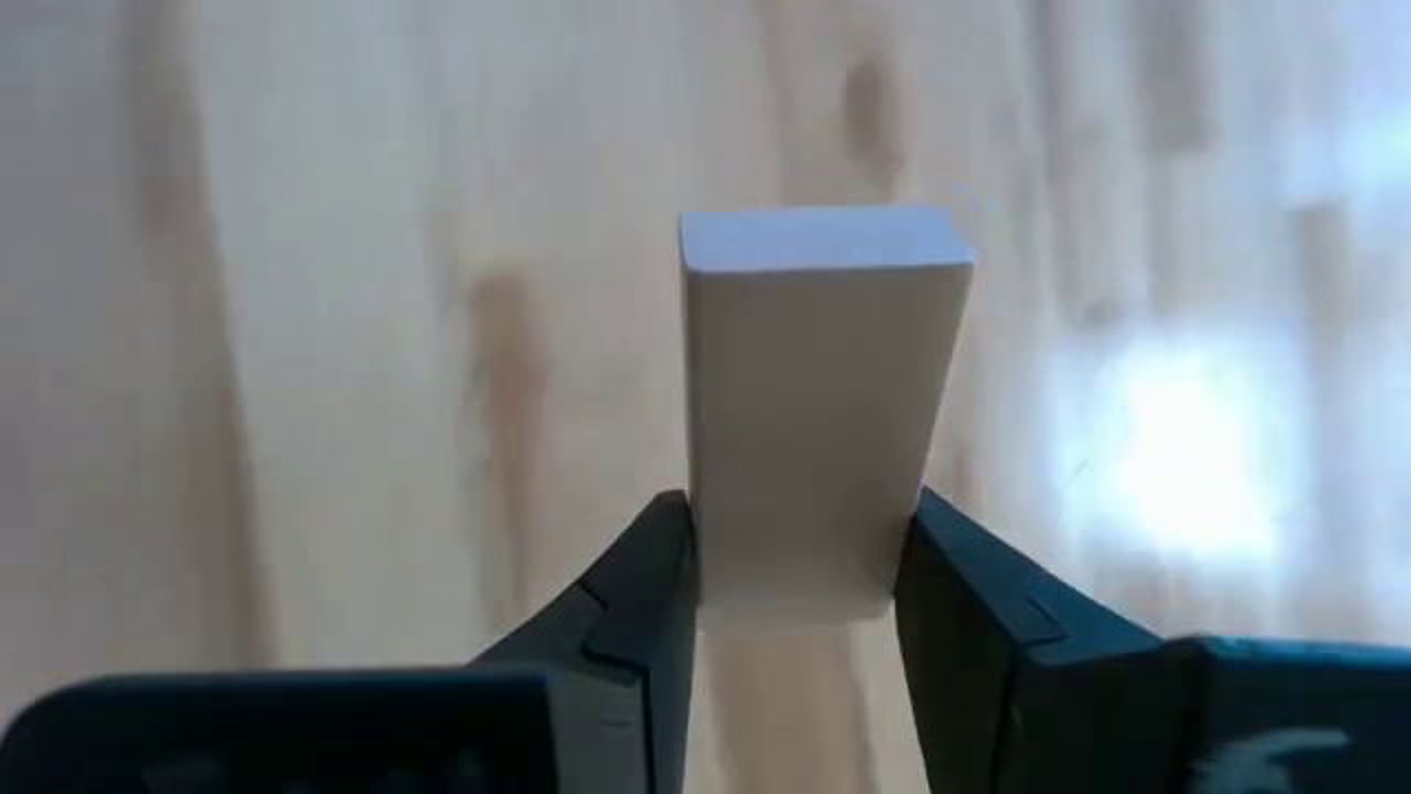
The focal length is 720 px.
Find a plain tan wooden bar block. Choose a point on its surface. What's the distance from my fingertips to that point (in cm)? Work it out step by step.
Where the fingertips would meet: at (789, 520), depth ≈ 10.9 cm
Plain tan wooden bar block: at (825, 285), depth ≈ 7.7 cm
Ahead = object depth - fingertip depth = 7.7 - 10.9 = -3.2 cm
Right of the fingertips ≈ 0.1 cm
Down from the fingertips ≈ -3.1 cm
Distance = √(ahead² + right² + down²) = √((-3.2)² + 0.1² + (-3.1)²) = 4.5 cm
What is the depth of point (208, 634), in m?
0.14
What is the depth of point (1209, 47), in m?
0.26
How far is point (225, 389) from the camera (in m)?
0.14
